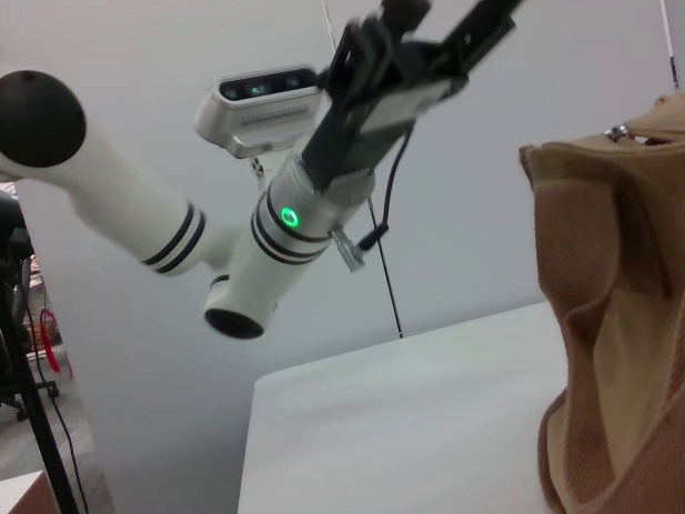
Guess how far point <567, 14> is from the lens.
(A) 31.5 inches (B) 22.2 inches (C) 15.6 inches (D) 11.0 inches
A
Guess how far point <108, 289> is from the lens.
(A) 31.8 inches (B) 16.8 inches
A
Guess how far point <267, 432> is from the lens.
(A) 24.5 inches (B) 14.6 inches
A
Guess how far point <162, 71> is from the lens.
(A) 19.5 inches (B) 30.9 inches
B
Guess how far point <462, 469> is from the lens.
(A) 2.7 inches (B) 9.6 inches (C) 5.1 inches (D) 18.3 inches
D
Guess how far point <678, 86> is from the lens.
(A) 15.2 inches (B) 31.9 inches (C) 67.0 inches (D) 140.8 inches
B
